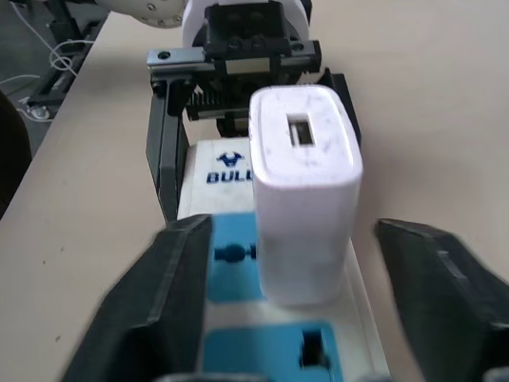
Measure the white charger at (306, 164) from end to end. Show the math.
Real size ≈ 6.1 cm
Opposite edges: (301, 85), (316, 304)
Size in pixels = sqrt((316 - 301)^2 + (304 - 85)^2) = 220 px
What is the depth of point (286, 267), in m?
0.096
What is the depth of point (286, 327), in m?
0.101
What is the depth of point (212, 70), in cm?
16.2
